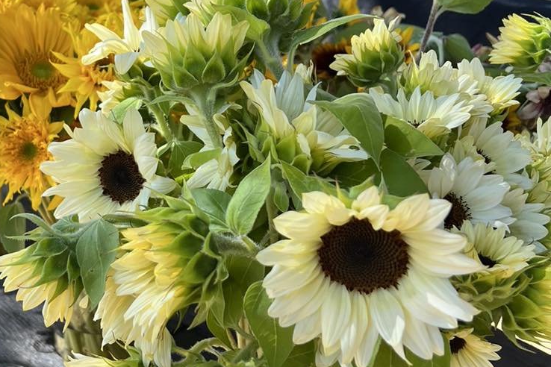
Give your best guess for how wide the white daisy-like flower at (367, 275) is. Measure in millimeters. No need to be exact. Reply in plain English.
It's about 124 mm across.
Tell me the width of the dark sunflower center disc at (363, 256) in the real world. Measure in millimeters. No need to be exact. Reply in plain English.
Approximately 51 mm.
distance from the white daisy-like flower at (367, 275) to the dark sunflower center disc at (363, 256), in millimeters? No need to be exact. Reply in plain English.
It comes to 11 mm.
